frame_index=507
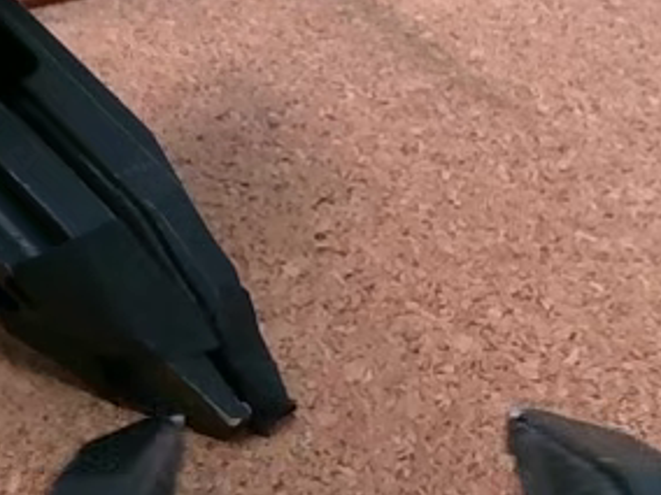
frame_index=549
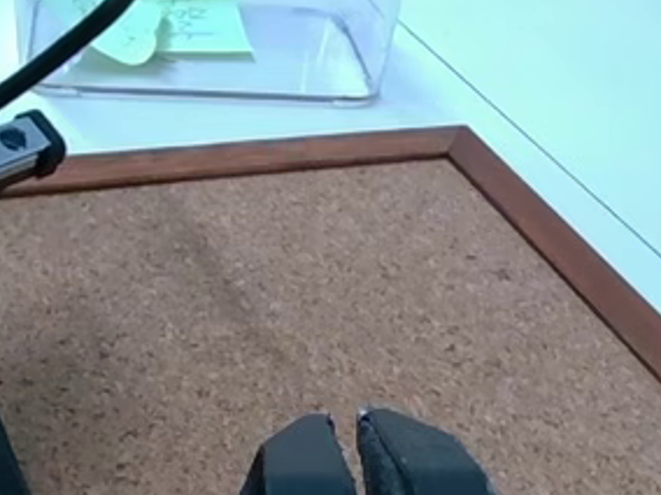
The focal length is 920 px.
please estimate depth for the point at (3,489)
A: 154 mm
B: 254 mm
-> A
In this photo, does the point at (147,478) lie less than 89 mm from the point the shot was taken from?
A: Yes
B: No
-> B
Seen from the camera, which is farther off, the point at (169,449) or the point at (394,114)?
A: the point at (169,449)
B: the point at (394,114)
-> B
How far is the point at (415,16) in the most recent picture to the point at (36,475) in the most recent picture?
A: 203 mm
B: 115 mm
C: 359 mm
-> C
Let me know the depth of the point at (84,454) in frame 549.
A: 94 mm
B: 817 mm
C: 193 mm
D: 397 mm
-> C
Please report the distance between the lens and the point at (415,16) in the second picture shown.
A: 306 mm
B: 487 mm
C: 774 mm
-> B
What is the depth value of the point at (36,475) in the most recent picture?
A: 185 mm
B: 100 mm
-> A
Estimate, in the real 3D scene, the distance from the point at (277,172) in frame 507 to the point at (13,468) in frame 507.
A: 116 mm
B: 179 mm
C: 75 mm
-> C
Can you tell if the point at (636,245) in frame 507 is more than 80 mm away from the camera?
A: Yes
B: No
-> A
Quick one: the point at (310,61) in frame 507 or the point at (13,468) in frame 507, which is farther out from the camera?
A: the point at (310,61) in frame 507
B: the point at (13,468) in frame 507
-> A
